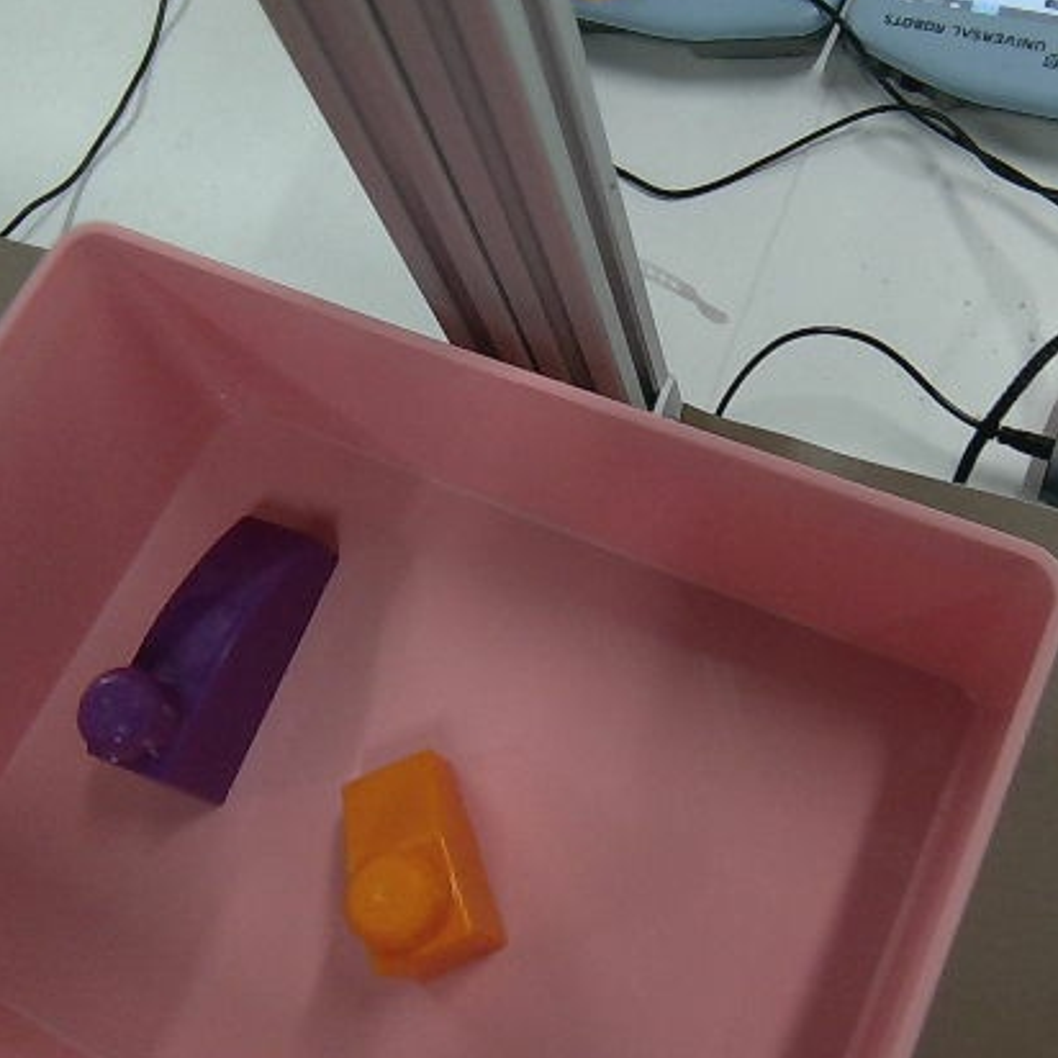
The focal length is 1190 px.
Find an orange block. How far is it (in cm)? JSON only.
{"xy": [422, 910], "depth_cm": 32.4}
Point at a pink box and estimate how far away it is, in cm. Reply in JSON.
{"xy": [722, 681], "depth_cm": 39.3}
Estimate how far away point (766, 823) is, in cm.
37.4
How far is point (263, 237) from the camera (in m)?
0.64
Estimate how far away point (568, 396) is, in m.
0.33
